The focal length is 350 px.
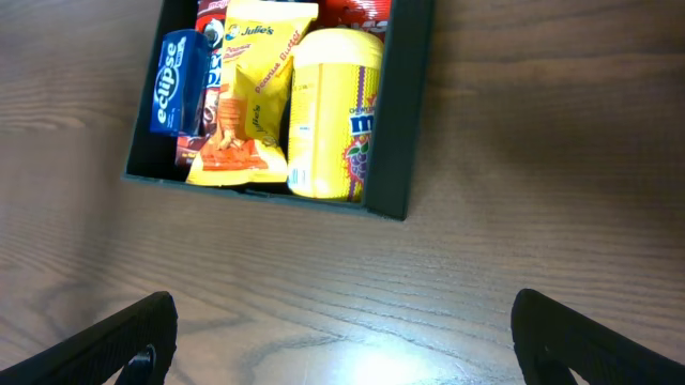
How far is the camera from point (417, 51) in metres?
0.23

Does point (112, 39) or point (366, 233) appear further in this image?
point (112, 39)

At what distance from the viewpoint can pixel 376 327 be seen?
0.24 metres

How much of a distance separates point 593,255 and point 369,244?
0.443ft

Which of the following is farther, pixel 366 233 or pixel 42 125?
pixel 42 125

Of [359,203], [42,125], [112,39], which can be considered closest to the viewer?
[359,203]

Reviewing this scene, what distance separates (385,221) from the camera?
25.0 centimetres

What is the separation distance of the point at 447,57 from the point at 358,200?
0.14m

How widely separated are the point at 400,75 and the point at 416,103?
0.04 m

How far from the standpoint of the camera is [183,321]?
310mm

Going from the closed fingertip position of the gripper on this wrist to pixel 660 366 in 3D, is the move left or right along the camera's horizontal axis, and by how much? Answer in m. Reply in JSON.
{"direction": "right", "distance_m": 0.055}

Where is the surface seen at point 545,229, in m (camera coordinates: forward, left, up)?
(0.208, -0.124, -0.023)

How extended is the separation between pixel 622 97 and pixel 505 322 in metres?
0.15

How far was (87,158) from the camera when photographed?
410 millimetres

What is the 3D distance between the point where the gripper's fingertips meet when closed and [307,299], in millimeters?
178

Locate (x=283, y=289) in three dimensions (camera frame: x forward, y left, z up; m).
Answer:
(0.275, 0.044, -0.078)

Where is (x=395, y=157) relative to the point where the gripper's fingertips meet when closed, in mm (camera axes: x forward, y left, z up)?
(115, -34, 55)

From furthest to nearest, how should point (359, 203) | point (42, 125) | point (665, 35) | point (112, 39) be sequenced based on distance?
point (42, 125) > point (112, 39) > point (665, 35) > point (359, 203)

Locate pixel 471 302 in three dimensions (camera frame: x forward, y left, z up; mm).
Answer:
(219, -84, -70)

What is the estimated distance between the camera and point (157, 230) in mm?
342

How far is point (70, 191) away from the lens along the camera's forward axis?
41.3cm

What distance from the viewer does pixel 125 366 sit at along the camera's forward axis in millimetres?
81

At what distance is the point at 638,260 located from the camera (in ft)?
0.62

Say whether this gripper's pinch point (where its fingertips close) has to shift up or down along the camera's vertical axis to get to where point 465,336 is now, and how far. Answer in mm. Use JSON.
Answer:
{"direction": "down", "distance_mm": 56}

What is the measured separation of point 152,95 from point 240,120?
0.11 metres

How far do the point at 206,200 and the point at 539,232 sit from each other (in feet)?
0.89

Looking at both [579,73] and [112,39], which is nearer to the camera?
[579,73]
